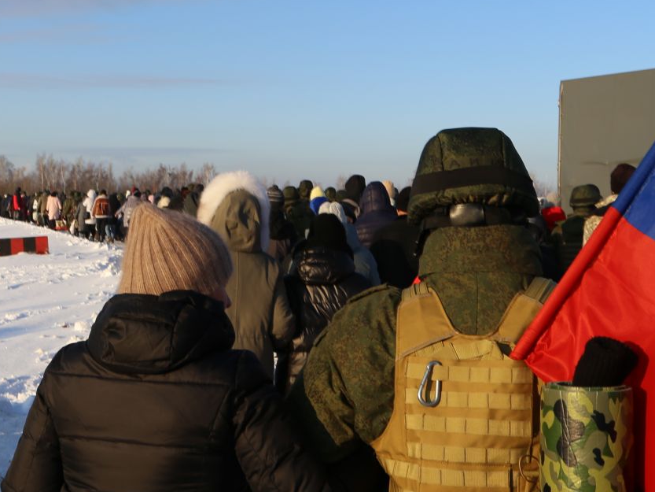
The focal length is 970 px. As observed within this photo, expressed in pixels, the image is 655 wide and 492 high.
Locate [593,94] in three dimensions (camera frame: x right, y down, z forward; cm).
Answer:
(425, -246, 1603)

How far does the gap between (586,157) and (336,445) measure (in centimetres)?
1443

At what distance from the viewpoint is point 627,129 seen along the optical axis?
50.8ft

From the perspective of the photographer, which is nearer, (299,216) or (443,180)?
(443,180)

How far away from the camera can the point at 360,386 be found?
2.40 meters

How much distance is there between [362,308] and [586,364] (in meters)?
0.60

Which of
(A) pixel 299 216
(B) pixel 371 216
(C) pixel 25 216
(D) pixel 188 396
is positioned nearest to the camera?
(D) pixel 188 396

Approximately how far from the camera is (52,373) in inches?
99.1

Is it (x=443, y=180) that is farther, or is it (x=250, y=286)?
(x=250, y=286)

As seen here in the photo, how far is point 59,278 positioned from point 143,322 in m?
18.2

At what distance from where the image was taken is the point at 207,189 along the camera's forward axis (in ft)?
17.8

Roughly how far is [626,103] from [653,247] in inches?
544

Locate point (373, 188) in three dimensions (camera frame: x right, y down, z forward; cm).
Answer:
(40, -53, 887)

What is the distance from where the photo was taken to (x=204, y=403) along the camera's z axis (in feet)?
7.87

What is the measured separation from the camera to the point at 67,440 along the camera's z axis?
98.6 inches

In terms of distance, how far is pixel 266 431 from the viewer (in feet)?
7.87

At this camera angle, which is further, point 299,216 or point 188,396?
point 299,216

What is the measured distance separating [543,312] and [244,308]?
10.4 ft

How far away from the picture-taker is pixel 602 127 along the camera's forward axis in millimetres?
15904

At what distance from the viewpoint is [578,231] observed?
29.6 feet

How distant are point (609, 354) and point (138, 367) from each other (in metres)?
1.09

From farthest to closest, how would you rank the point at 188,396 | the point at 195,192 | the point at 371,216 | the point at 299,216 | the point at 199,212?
1. the point at 195,192
2. the point at 371,216
3. the point at 299,216
4. the point at 199,212
5. the point at 188,396

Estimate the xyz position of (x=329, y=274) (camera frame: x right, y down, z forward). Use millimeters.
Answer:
(5, 151, 5334)
